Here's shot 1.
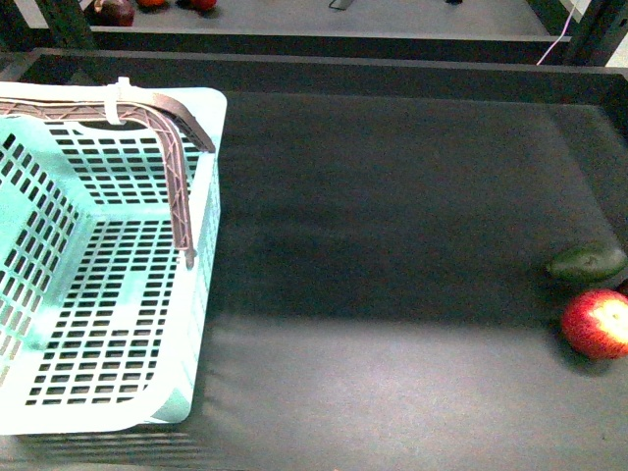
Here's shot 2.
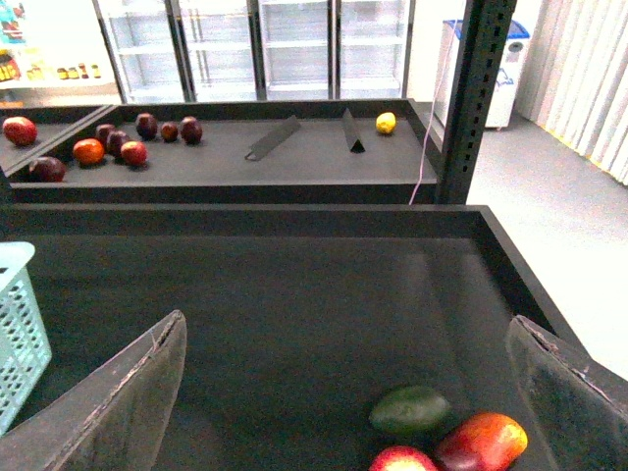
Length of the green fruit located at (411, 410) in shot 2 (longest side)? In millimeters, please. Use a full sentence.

End to end, the green fruit located at (411, 410) in shot 2 spans about 95 mm.

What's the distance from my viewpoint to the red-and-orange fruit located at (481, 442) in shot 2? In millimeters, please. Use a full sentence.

From the look of it, the red-and-orange fruit located at (481, 442) in shot 2 is 415 mm from the camera.

